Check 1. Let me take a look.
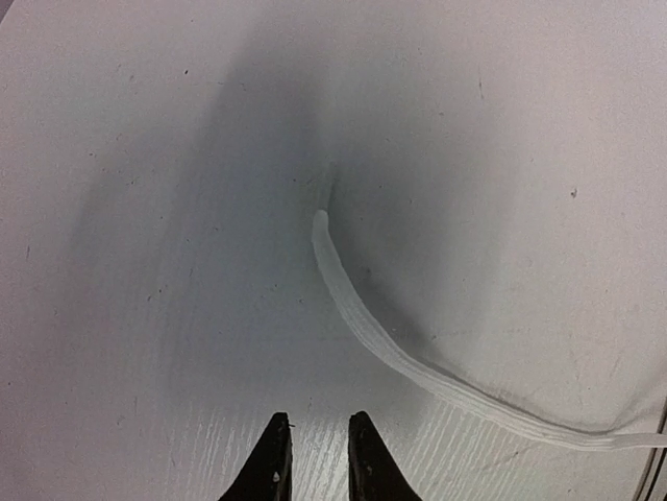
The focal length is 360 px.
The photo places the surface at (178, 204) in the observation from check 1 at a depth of 127 millimetres.
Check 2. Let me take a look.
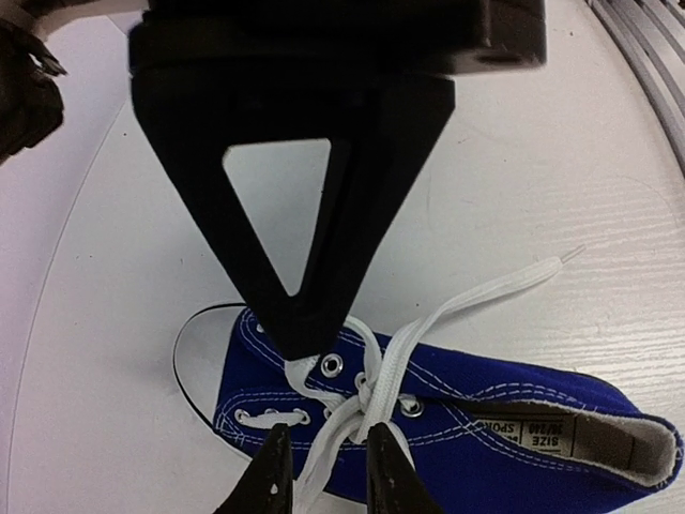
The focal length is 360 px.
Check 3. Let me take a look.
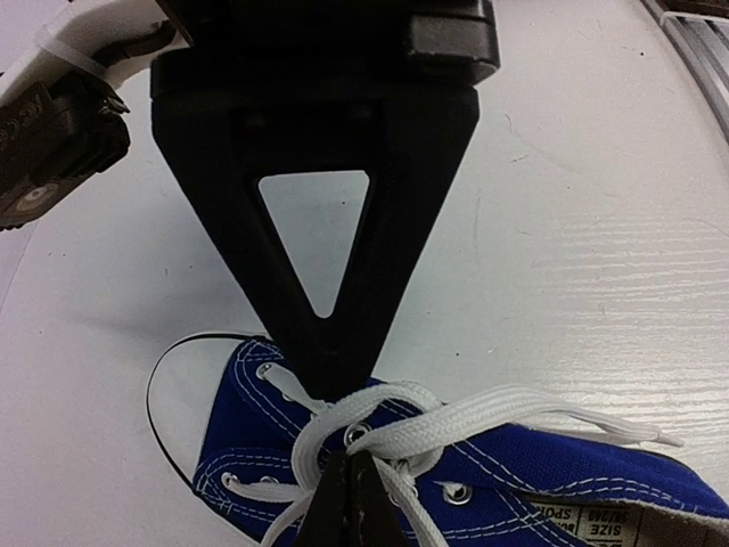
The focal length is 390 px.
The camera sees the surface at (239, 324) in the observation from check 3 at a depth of 210 millimetres.
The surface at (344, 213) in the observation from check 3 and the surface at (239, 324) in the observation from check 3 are 87 millimetres apart.
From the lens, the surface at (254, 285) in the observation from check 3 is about 84 millimetres away.
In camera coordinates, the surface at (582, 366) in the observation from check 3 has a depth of 142 millimetres.
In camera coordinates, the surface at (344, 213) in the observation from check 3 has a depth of 221 millimetres.
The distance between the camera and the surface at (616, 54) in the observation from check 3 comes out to 211 millimetres.
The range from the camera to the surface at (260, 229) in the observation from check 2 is 267 millimetres.
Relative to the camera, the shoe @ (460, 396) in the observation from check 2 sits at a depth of 110 millimetres.
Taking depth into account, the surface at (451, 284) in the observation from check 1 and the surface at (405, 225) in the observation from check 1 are 28 millimetres apart.
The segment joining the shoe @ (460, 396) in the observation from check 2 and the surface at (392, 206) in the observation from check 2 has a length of 71 millimetres.
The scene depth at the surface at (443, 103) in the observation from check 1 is 130 millimetres.
